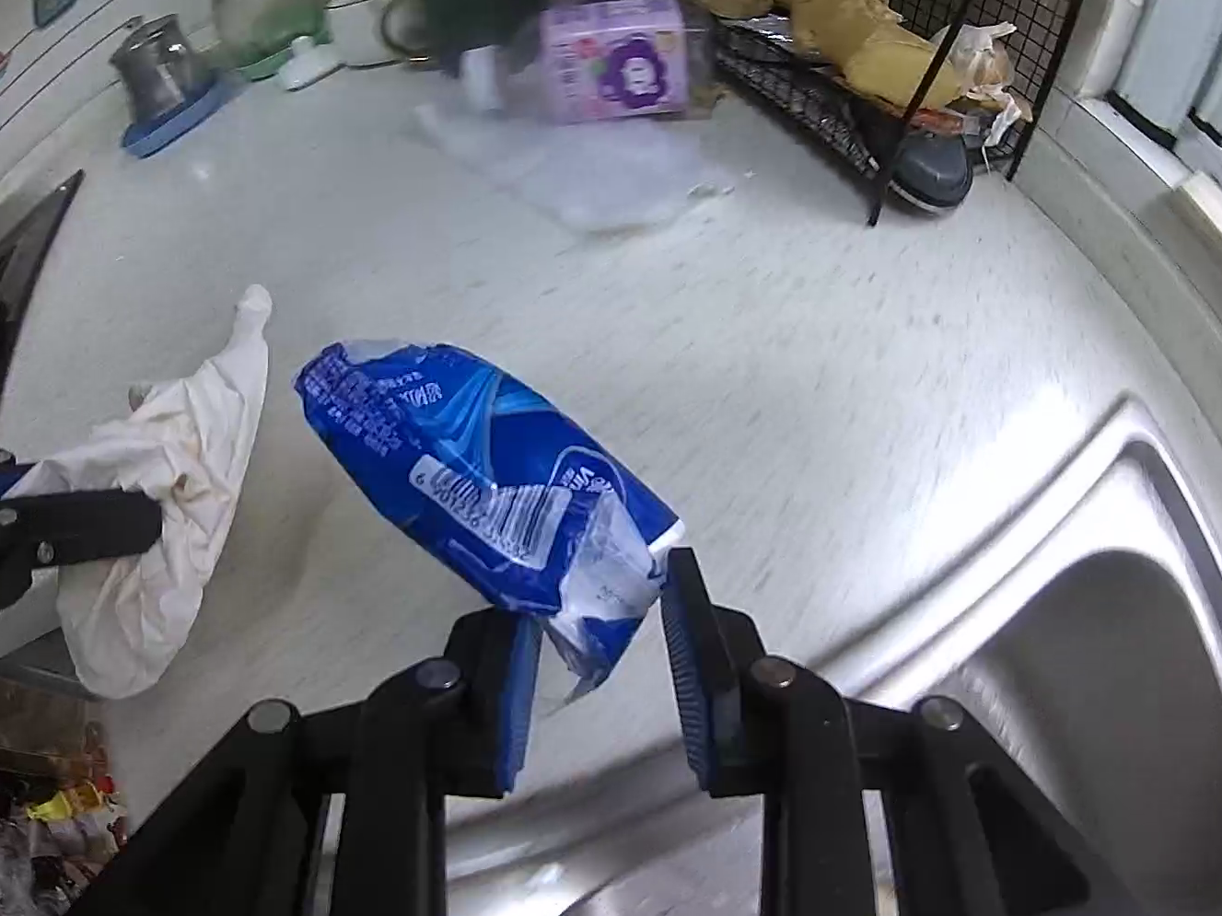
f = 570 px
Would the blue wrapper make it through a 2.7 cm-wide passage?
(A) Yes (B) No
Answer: B
